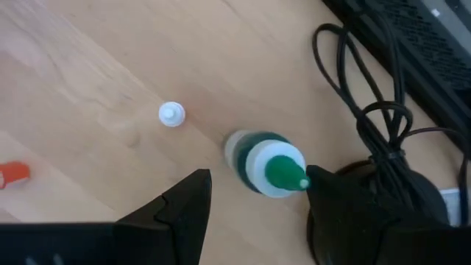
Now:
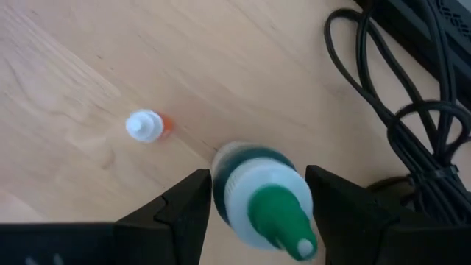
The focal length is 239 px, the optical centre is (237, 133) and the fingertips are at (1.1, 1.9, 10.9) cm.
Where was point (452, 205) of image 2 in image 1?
[400, 179]
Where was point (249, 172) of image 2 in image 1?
[263, 150]
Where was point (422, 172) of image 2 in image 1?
[380, 154]
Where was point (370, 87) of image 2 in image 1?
[346, 89]
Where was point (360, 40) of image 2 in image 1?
[341, 51]
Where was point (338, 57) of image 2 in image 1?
[323, 65]
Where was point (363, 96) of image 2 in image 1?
[340, 95]
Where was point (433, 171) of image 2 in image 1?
[387, 154]
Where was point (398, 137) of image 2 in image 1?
[363, 127]
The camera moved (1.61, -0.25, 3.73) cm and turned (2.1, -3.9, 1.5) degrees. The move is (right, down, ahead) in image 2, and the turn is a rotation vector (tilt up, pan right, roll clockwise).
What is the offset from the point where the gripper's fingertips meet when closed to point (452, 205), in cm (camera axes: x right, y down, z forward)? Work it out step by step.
Same point in image 1: (400, 179)
Lens distortion: small
Without the rotation = (400, 179) rotated by (-2.1, 3.9, -1.5) degrees = (428, 186)
Disparity in x = 428 - 452 = -24 px
Pixels from centre = 428 - 237 = 191 px
Depth = (focal length · move right - pixels from centre · move ahead) / disparity = (239 · 1.61 - 191 · 3.73) / (-24) = (384.79 - 712.43) / (-24) = -327.64 / (-24) = 13.7 cm
Right of the camera ≈ 12.6 cm
Down from the camera ≈ 4.2 cm
Offset = (right, down, depth) - fingertips = (12.6, 4.2, 13.7) - (1.1, 1.9, 10.9) = (11.5, 2.3, 2.8) cm
Would the fingertips close on that exact spot? no
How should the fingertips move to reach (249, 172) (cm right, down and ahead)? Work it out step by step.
Same point in image 1: (263, 150)
Lens distortion: small
Without the rotation = (263, 150) rotated by (-2.1, 3.9, -1.5) degrees = (280, 158)
Disparity in x = 280 - 249 = 31 px
Pixels from centre = 280 - 237 = 43 px
Depth = (focal length · move right - pixels from centre · move ahead) / disparity = (239 · 1.61 - 43 · 3.73) / 31 = (384.79 - 160.39) / 31 = 224.4 / 31 = 7.2 cm
Right of the camera = (x - centre x) · depth / focal length = (249 - 237) · 7.2 / 239 = 0.4 cm
Down from the camera = (y - centre y) · depth / focal length = (172 - 133) · 7.2 / 239 = 1.2 cm
Offset = (right, down, depth) - fingertips = (0.4, 1.2, 7.2) - (1.1, 1.9, 10.9) = (-0.7, -0.7, -3.7) cm
Would the fingertips close on that exact spot? no
